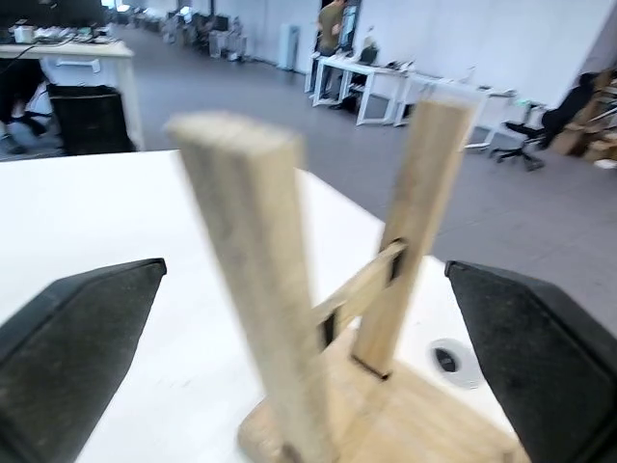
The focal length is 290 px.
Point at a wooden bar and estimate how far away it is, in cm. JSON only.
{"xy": [380, 320], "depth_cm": 23.7}
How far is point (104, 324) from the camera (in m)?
0.07
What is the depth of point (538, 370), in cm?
6.1
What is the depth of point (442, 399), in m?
0.25
